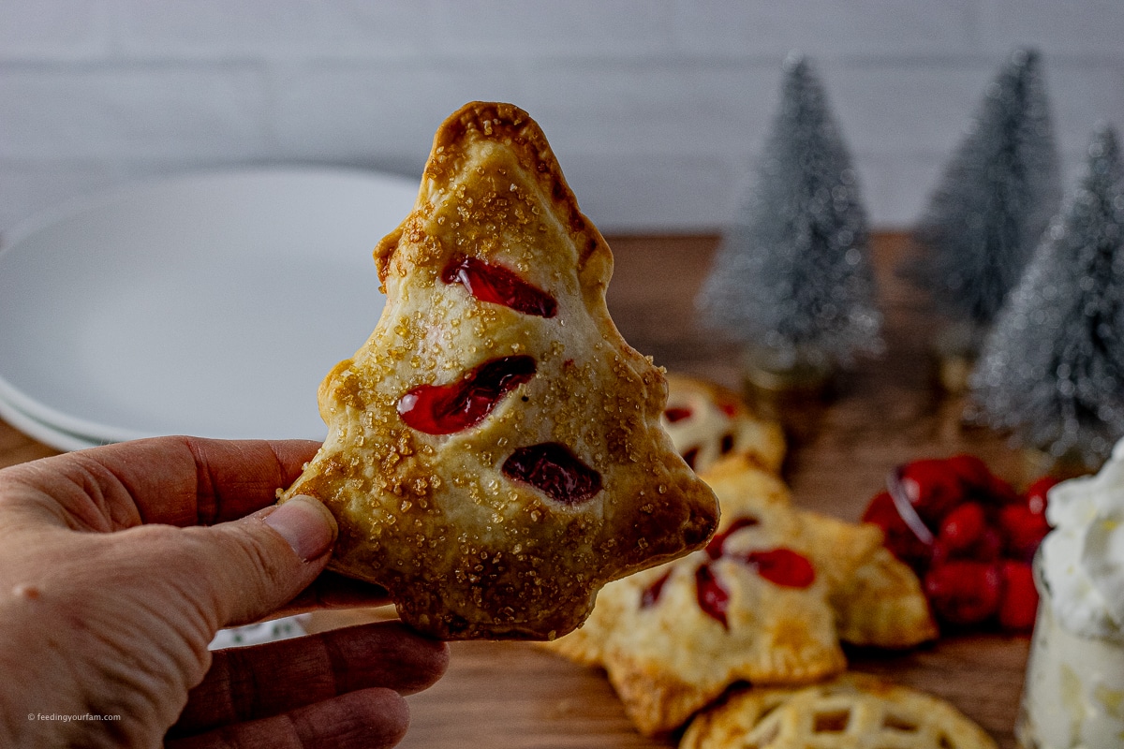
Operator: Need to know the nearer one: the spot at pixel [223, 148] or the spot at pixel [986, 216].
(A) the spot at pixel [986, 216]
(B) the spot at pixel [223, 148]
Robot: (A) the spot at pixel [986, 216]
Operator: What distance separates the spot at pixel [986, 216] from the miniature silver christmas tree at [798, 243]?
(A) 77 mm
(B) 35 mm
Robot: (A) 77 mm
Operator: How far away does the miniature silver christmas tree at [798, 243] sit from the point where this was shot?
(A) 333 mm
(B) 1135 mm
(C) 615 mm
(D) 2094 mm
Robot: (C) 615 mm
